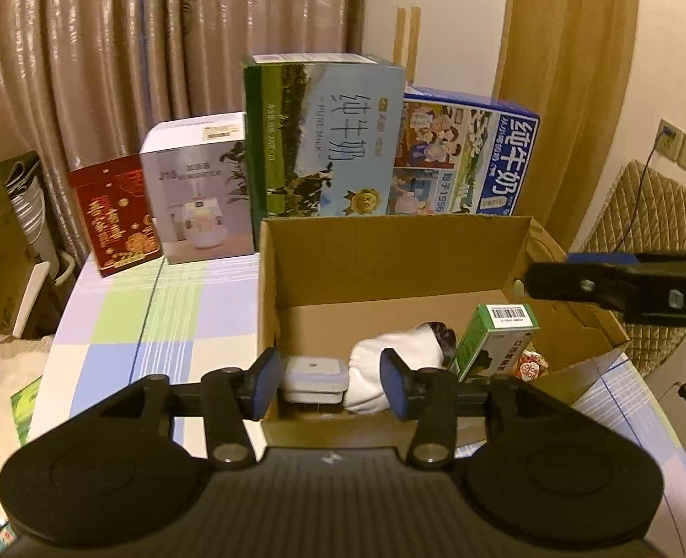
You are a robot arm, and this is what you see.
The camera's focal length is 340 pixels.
[request] Calculate the distance from the surface at 64,252 to the surface at 473,285. (Unit: centimeters) No need to be exact. Digits only.
[reply] 164
[request] Could you check if the surface at 473,285 is closer to the camera than 86 centimeters? (yes/no)
[reply] Yes
[request] Which is at a greater distance from the camera, the surface at 393,152 or the surface at 128,99?
[reply] surface at 128,99
[request] Let me know the depth of the surface at 161,355. (Unit: centimeters) No need to be exact. Digits only.
[reply] 34
[request] How far is the surface at 60,172 from me, looking through this camera? (Unit: centimeters) No need to be exact. Digits only.
[reply] 97
